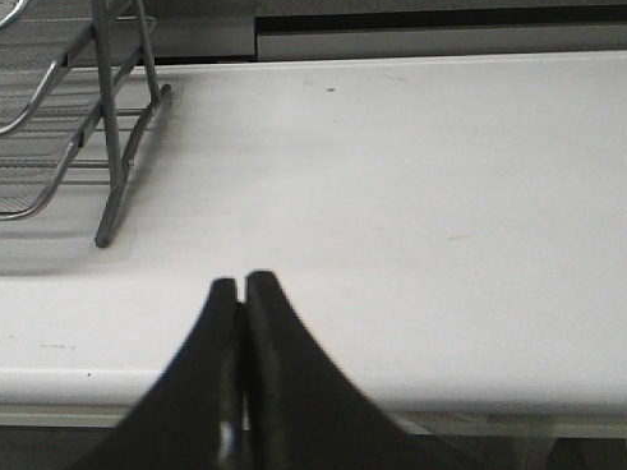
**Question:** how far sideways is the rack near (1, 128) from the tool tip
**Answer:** Left 14.5 centimeters.

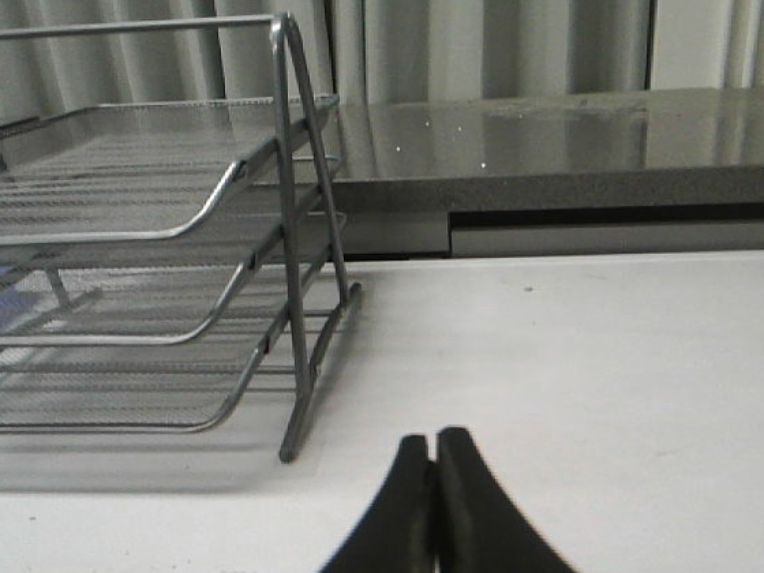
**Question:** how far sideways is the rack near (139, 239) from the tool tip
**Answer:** Left 16.5 centimeters.

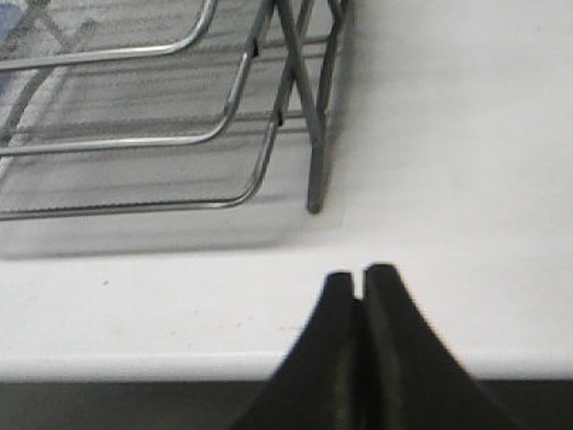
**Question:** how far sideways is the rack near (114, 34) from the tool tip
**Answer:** Left 14.7 centimeters.

